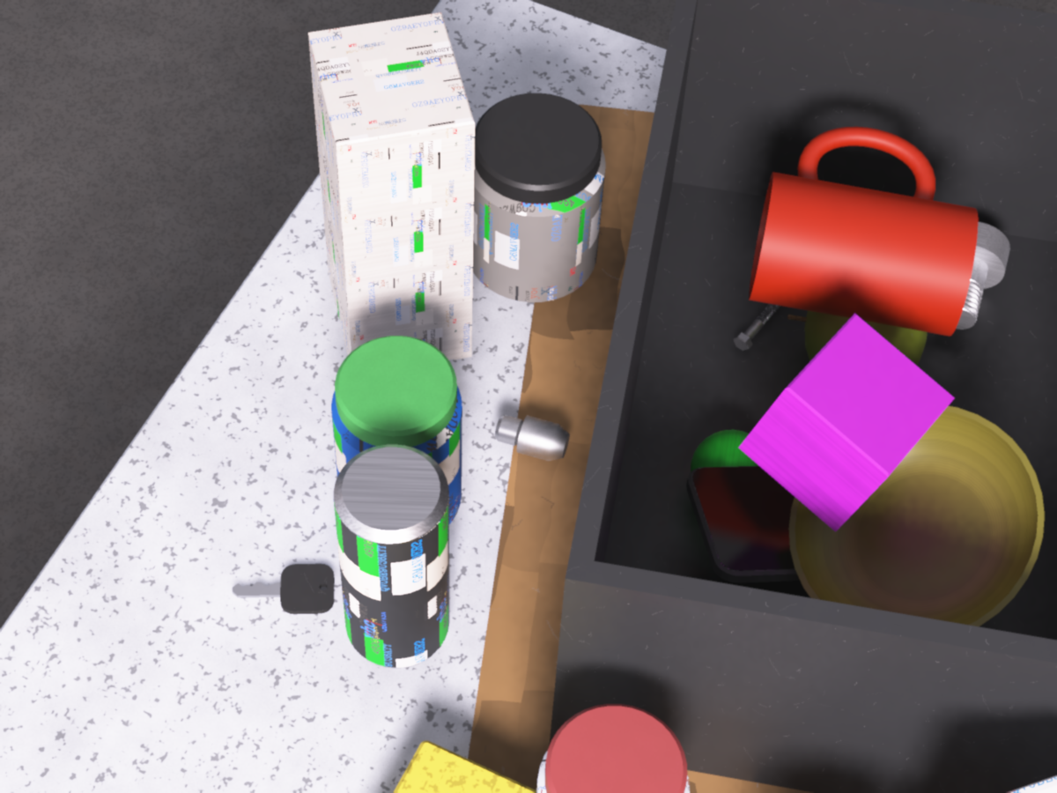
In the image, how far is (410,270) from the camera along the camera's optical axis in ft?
3.435

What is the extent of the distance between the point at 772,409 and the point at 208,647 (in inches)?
12.33

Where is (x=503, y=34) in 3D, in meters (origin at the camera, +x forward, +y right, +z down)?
(1.266, -0.016, -0.227)

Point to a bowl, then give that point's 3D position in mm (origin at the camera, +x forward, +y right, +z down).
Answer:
(932, 529), at (980, 197, 65)

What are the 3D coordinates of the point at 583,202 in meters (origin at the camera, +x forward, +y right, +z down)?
(1.082, 0.030, -0.104)

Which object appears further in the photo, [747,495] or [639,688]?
[747,495]

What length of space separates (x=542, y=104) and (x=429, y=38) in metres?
0.117

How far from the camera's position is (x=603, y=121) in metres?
1.226

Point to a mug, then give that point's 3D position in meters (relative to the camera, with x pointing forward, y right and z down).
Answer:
(864, 242), at (1.004, 0.168, -0.077)

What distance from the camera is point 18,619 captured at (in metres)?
1.026

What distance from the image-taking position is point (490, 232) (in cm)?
110.1

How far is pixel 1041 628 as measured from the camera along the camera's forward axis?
103.6 cm

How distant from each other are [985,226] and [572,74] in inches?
10.90

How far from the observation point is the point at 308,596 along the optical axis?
103.5 cm

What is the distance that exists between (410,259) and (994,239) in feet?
1.104

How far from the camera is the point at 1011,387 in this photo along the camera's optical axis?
3.676 ft

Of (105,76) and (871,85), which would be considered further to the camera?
(105,76)

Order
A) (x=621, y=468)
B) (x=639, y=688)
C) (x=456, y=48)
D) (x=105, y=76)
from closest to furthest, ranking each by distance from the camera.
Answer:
(x=639, y=688), (x=621, y=468), (x=456, y=48), (x=105, y=76)

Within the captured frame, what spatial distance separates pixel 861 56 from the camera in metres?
1.085
